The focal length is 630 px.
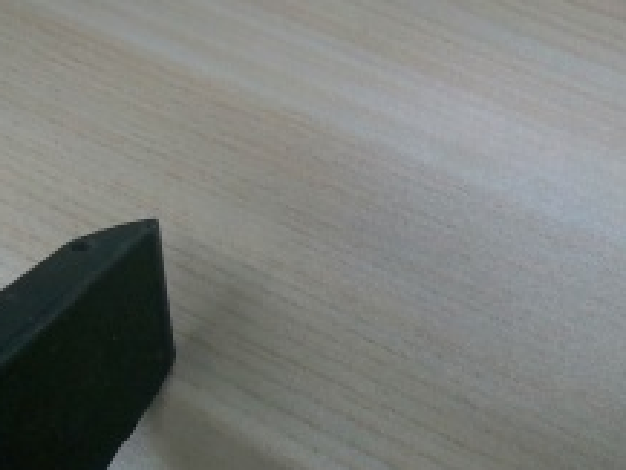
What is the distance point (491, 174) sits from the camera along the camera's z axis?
0.084m

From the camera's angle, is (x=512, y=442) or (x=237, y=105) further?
(x=237, y=105)

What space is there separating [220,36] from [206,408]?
0.187 feet

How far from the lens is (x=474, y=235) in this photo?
80 mm

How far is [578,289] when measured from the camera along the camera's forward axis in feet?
0.247

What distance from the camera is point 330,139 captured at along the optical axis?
9.0cm

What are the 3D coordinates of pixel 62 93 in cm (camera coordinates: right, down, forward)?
(-3.7, -2.1, 10.0)

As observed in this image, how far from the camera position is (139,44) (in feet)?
0.334

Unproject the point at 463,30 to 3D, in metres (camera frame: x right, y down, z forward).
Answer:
(0.024, -0.032, 0.095)

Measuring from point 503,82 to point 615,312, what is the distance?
3.8 cm

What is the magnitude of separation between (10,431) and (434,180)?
0.056 metres

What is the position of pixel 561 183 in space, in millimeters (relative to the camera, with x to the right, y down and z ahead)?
(34, -7, 82)

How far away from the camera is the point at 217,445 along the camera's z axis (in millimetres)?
74

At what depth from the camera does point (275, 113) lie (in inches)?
3.65

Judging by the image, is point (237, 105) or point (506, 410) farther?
point (237, 105)

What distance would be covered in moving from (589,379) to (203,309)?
47mm

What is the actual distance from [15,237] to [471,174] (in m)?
0.061

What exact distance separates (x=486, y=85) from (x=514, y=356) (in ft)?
0.134

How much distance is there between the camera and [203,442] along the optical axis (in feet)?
0.244

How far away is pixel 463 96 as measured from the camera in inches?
3.54

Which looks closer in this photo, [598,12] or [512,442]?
[512,442]
